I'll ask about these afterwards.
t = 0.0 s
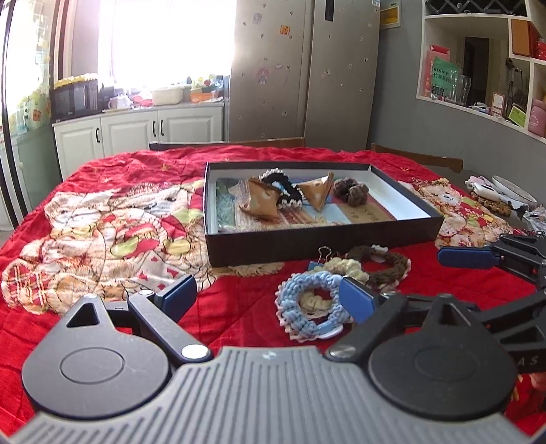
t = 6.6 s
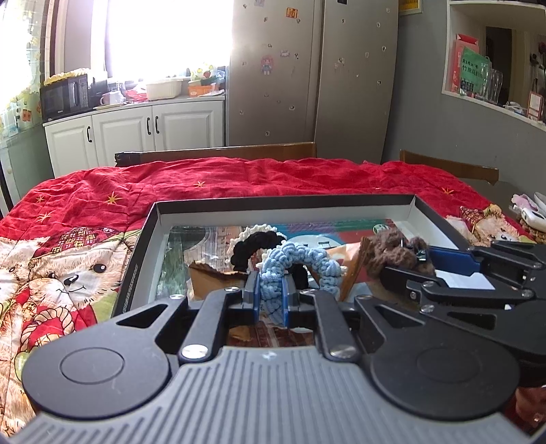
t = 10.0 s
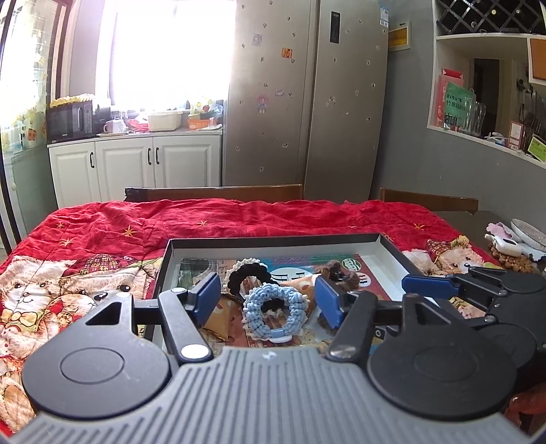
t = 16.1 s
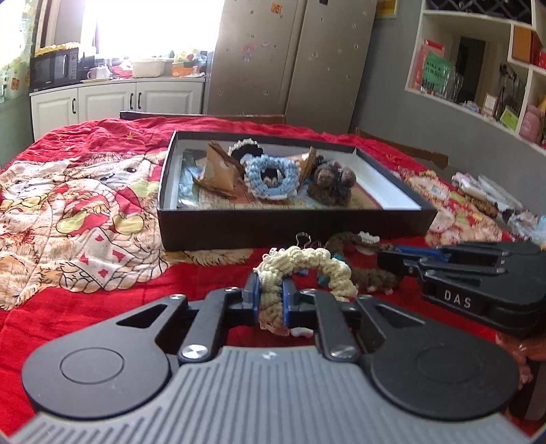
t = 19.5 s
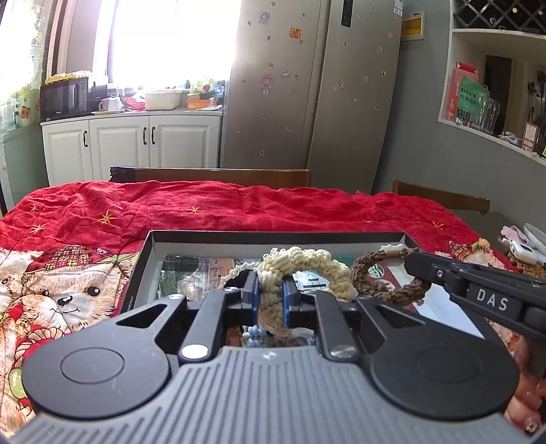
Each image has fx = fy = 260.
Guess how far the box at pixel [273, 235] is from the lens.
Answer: About 276 mm.
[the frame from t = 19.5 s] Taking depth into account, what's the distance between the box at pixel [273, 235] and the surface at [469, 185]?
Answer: About 1069 mm.
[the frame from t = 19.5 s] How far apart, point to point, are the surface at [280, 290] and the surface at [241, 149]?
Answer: About 1174 mm.
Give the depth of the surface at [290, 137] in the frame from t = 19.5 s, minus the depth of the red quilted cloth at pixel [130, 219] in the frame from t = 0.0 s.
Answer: 938 mm.
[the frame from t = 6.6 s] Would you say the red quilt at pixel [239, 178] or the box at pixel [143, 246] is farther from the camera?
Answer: The red quilt.
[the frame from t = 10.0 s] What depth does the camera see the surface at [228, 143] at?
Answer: About 1265 mm.
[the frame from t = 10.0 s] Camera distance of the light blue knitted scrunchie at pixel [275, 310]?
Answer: About 249 mm.
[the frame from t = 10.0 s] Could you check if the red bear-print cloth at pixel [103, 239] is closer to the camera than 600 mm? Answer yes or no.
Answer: Yes.
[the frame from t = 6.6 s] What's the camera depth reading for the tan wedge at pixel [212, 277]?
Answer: About 148 mm.
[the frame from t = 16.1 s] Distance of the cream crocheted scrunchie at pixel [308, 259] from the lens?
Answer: About 156 mm.
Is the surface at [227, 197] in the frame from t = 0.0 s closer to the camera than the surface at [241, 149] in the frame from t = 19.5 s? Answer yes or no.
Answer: Yes.
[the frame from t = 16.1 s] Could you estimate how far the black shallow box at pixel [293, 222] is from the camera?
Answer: About 216 mm.
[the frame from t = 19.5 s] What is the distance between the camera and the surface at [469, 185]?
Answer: About 863 mm.
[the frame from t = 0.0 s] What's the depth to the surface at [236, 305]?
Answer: About 212 mm.
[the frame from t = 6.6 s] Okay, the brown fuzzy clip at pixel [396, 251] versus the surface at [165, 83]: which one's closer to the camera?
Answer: The brown fuzzy clip at pixel [396, 251].
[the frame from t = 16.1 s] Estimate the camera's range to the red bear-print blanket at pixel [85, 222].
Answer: About 198 mm.
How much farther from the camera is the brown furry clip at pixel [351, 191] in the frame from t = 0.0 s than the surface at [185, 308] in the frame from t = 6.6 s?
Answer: 280 mm.
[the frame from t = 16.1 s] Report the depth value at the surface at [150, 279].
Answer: About 172 mm.
